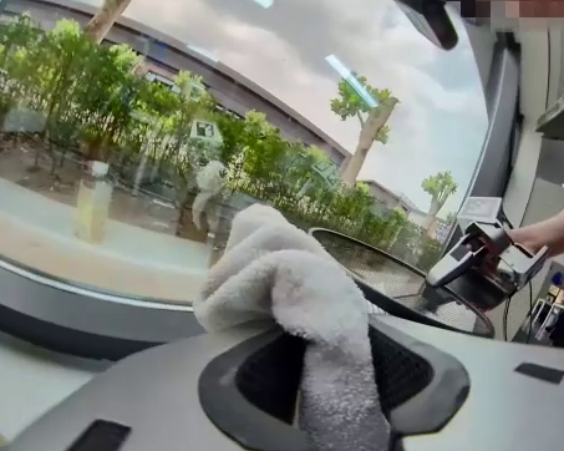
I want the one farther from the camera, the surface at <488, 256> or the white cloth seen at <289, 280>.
surface at <488, 256>
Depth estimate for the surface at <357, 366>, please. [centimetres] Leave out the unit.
6.2
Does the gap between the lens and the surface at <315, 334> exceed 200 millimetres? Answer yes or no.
No.
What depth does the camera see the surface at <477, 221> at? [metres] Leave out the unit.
0.178
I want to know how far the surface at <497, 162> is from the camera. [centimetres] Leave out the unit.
61.4
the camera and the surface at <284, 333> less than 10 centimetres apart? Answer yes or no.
Yes.
